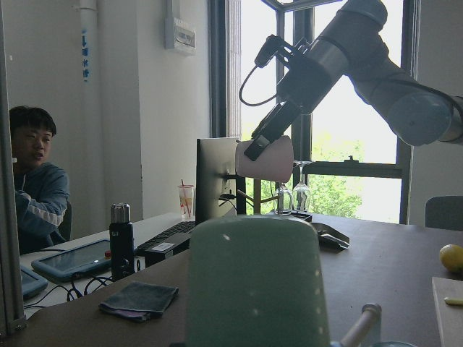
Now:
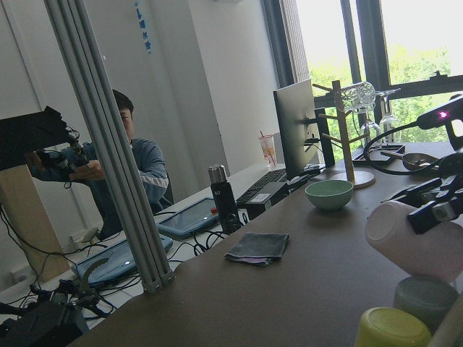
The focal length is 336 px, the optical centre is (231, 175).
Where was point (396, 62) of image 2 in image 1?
[317, 142]
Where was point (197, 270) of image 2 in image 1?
[58, 319]
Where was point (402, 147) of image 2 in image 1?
[310, 217]
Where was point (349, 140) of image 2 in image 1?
[261, 200]
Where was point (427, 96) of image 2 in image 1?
[340, 176]
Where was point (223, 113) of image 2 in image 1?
[150, 155]
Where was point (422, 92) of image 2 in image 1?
[336, 171]
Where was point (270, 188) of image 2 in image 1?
[176, 238]
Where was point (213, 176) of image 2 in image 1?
[115, 215]
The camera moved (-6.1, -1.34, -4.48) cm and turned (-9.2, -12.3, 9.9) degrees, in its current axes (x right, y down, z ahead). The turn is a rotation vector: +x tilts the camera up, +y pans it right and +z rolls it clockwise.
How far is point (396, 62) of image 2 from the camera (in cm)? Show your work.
Same point in image 1: (317, 142)
Lens distortion: small
Corrected for the turn = (317, 142) rotated by (9.2, 12.3, -9.9) degrees = (391, 58)
Disparity in x = 391 - 396 = -5 px, too small to triangulate
Depth: about 272.3 cm
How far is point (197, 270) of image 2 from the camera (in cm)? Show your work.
Same point in image 1: (58, 319)
Lens distortion: small
Corrected for the turn = (58, 319) rotated by (9.2, 12.3, -9.9) degrees = (167, 269)
Disparity in x = 167 - 197 = -30 px
Pixels from centre = 167 - 231 = -64 px
Depth = (focal length * move right - pixels from centre * move ahead) / disparity = (336 * (-6.1) - (-64) * (-4.48)) / (-30) = (-2049.6 - 286.72) / (-30) = -2336.32 / (-30) = 77.9 cm
